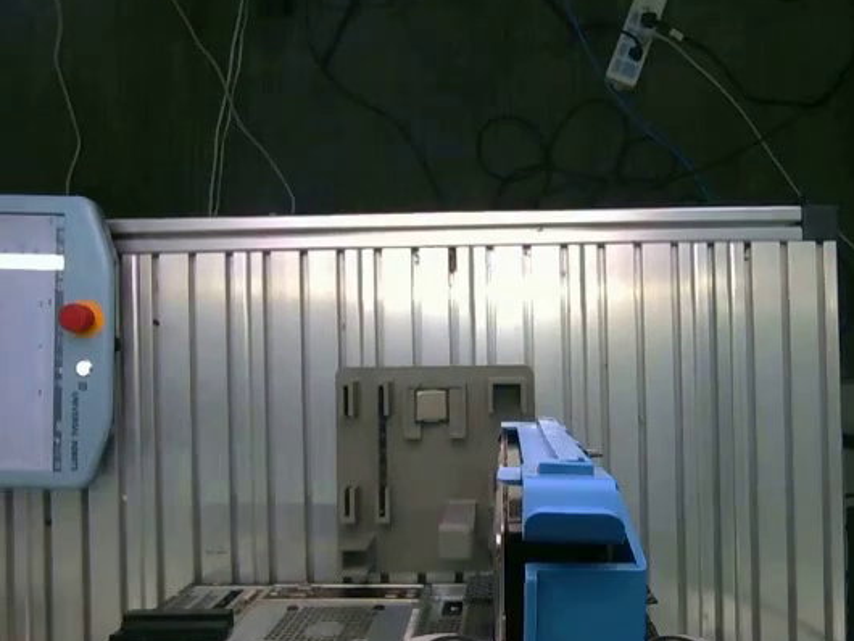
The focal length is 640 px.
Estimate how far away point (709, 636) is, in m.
0.684
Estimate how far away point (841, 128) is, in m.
1.532
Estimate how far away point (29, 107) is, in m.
1.541
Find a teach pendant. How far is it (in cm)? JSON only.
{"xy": [47, 359], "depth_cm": 64.1}
